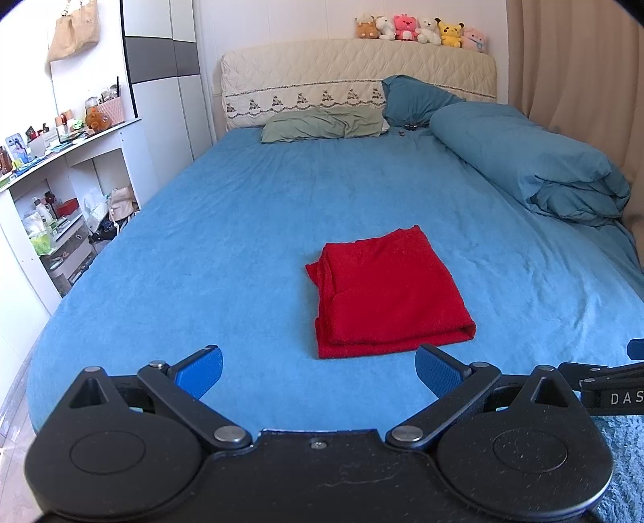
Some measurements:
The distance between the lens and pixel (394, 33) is 1.31 m.
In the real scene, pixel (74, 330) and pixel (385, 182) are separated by 0.88 m, point to point.
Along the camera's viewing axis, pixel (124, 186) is 1.06 m out.
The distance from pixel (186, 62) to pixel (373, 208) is 1.59 m.
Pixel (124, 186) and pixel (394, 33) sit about 1.71 m from each other.
